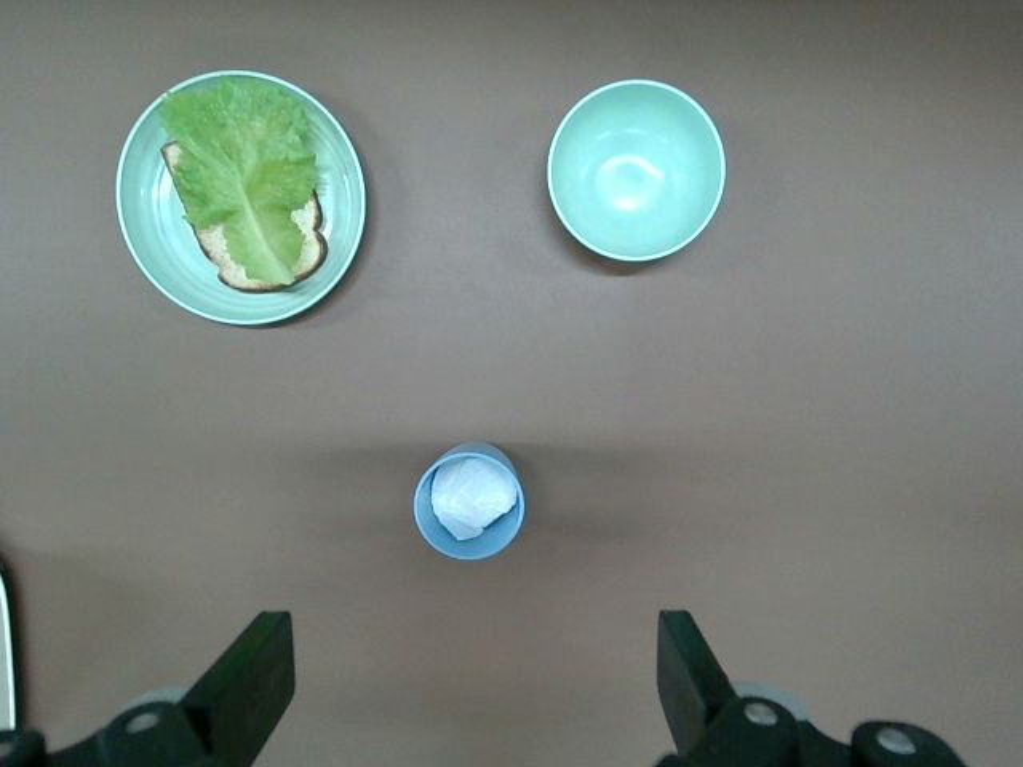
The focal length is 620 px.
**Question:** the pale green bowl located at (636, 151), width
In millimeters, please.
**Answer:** Approximately 135 millimeters.

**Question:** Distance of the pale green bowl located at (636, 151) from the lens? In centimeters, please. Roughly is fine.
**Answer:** 50 centimeters or so.

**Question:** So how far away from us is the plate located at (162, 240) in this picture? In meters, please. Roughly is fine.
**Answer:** Around 0.51 meters.

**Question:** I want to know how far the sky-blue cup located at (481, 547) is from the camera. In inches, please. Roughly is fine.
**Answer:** About 18 inches.

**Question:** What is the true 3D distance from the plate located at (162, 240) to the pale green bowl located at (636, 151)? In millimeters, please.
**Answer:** Best guess: 400 millimeters.

